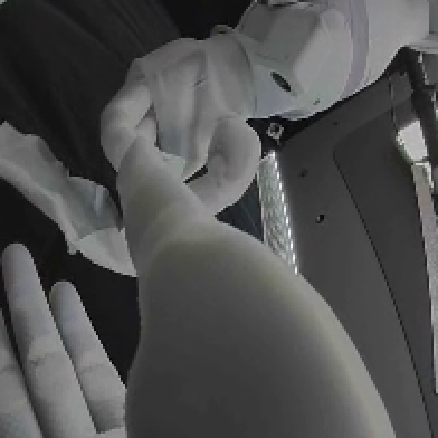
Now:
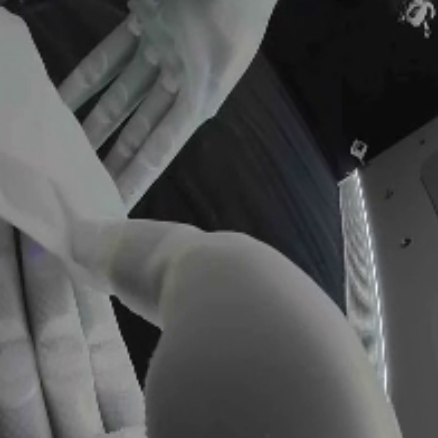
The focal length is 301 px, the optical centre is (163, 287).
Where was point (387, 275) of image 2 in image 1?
[304, 250]
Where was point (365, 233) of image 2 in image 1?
[282, 212]
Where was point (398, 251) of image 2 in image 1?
[314, 226]
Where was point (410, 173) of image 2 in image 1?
[323, 152]
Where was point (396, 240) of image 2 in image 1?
[311, 216]
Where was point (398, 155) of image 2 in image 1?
[312, 136]
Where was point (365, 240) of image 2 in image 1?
[282, 217]
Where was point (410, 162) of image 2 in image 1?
[323, 142]
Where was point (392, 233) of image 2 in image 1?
[307, 210]
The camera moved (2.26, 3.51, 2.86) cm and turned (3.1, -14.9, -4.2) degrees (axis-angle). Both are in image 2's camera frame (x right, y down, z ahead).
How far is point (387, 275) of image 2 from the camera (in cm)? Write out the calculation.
Match in image 1: (304, 250)
Lens distortion: too large to triangulate
Depth by eye ≈ 152.6 cm
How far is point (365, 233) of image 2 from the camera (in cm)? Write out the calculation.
Match in image 1: (282, 212)
Lens distortion: too large to triangulate
Depth by eye ≈ 180.7 cm
